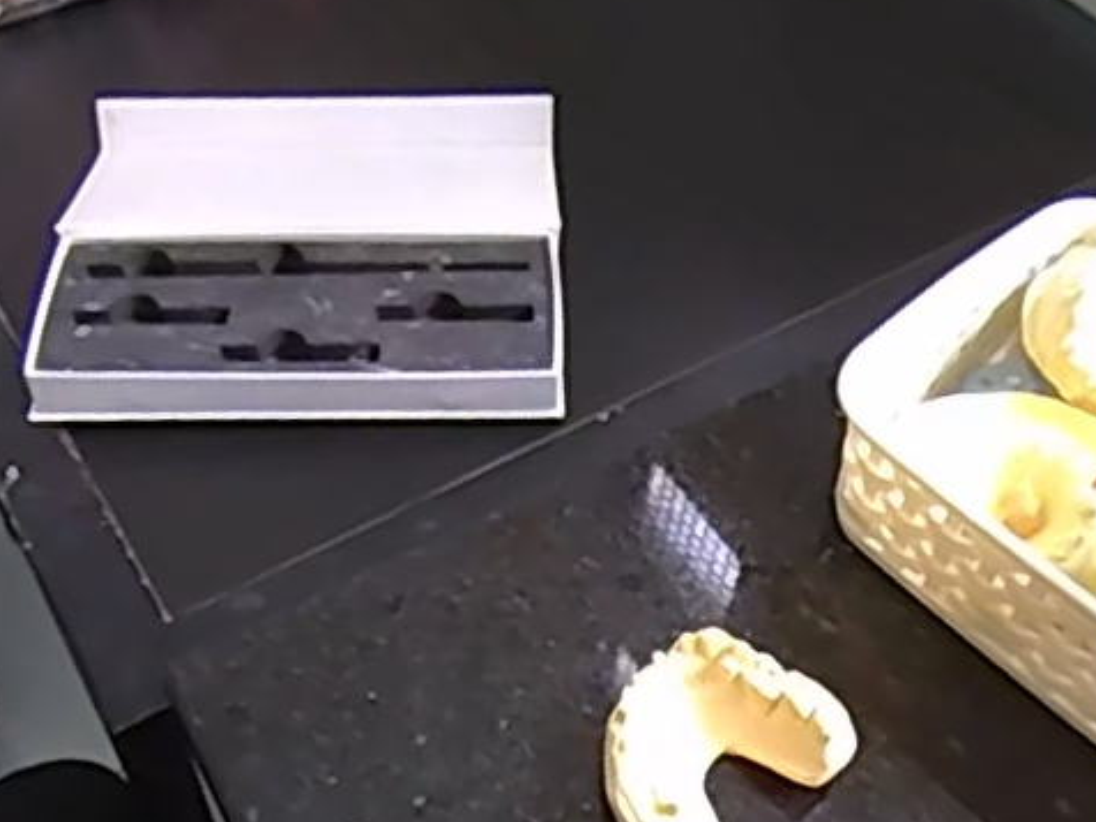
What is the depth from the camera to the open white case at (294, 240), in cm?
60.3
